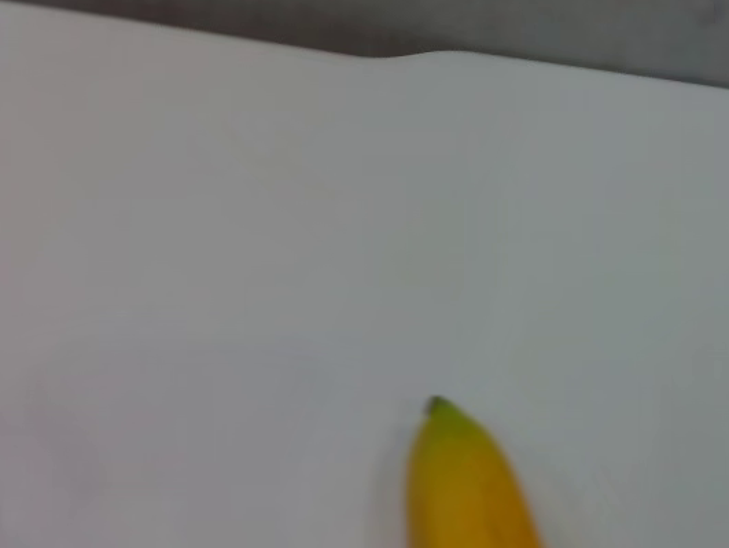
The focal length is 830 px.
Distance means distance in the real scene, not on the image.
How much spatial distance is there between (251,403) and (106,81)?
208mm

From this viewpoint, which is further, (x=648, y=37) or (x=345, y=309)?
(x=648, y=37)

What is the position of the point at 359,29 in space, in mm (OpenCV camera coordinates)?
(-3, -151, 515)

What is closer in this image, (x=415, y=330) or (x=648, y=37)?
(x=415, y=330)

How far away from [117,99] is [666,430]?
0.31m

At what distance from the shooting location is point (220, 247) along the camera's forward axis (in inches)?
15.19

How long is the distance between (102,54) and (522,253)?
25.2 cm

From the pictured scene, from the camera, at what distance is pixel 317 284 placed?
0.38 m

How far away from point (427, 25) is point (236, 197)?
181 mm

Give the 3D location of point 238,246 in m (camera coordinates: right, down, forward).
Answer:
(-0.059, -0.013, 0.387)

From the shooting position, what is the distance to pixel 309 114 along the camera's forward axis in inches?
17.42

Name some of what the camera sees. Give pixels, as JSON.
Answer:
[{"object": "banana", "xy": [475, 518]}]

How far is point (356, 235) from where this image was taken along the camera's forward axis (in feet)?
1.30

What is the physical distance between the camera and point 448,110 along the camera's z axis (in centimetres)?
45.3

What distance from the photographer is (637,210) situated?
426 millimetres

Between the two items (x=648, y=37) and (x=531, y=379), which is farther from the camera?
(x=648, y=37)

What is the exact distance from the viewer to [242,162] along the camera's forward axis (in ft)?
1.37

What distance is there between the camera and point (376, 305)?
375 mm
